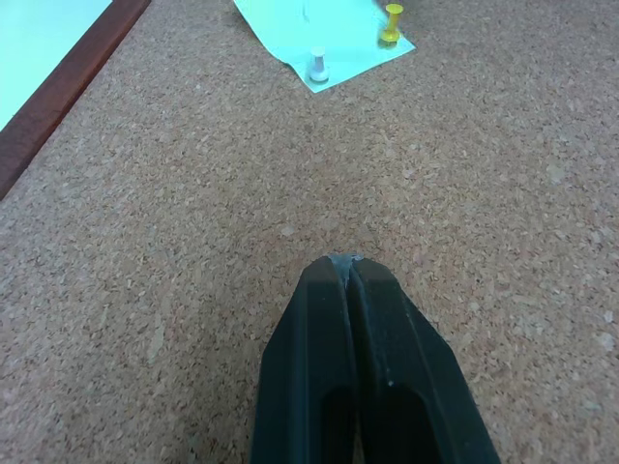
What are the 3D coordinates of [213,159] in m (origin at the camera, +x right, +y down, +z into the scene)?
(-0.033, -0.025, 0.129)

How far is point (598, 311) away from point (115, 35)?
0.212 meters

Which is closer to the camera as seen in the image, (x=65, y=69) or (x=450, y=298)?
(x=450, y=298)

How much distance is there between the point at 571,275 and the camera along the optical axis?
4.00 inches

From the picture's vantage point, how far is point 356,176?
0.123m

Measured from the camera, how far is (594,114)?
0.133 m

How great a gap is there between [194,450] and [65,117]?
131 millimetres

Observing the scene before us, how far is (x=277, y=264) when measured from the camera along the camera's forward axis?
4.23 inches

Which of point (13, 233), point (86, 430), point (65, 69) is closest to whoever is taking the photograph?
point (86, 430)

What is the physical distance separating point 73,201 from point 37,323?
0.041 meters

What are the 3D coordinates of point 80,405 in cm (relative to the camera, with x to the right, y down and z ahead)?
(-5.5, 4.1, 9.0)

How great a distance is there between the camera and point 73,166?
131 mm

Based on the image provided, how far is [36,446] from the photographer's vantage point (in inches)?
3.36

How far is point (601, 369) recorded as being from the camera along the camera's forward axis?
0.089m

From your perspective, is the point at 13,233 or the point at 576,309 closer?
the point at 576,309

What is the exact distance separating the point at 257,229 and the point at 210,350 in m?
0.037

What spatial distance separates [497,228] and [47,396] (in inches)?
4.98

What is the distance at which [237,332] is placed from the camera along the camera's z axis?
9.8 centimetres

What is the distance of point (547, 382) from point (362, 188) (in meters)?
0.071

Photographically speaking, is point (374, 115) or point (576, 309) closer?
point (576, 309)

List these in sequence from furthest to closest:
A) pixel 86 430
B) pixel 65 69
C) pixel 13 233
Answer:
pixel 65 69 > pixel 13 233 > pixel 86 430

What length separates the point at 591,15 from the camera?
0.164 meters

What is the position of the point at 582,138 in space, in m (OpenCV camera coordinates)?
(0.092, -0.033, 0.127)
